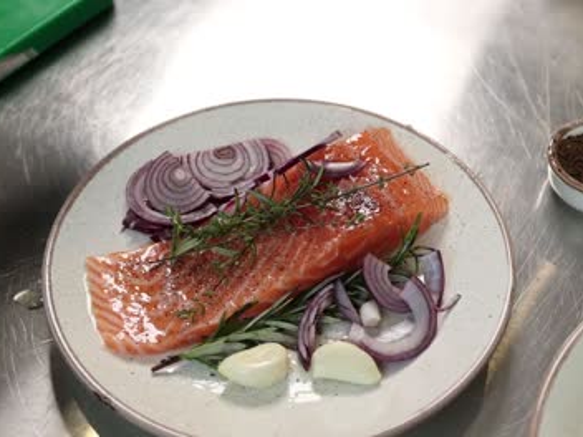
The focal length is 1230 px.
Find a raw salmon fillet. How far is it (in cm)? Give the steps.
Location: (275, 262)
Endpoints: (100, 328), (428, 179)
Span in the image = sqrt((428 - 100)**2 + (328 - 179)**2) = 360 px
Real span ~ 19.2 cm
Distance = focal length * real span / span in the image = 1230 * 19.2 / 360 = 65.6 cm
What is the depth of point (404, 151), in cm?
70.7
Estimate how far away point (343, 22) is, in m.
0.893
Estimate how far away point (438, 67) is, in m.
0.844
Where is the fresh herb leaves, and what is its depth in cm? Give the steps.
Location: (264, 217)
Endpoints: (161, 260), (426, 164)
Span in the image = sqrt((426 - 161)**2 + (260 - 164)**2) = 282 px
Real span ~ 15.3 cm
Distance = focal length * real span / span in the image = 1230 * 15.3 / 282 = 66.7 cm
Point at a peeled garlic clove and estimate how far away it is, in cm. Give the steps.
Location: (345, 364)
Endpoints: (312, 358), (380, 373)
Span in the image = sqrt((380 - 312)**2 + (373 - 358)**2) = 70 px
Real span ~ 3.4 cm
Distance = focal length * real span / span in the image = 1230 * 3.4 / 70 = 59.7 cm
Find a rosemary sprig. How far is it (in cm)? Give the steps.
Location: (282, 313)
Endpoints: (153, 369), (421, 247)
Span in the image = sqrt((421 - 153)**2 + (369 - 247)**2) = 294 px
Real span ~ 15.3 cm
Distance = focal length * real span / span in the image = 1230 * 15.3 / 294 = 64.0 cm
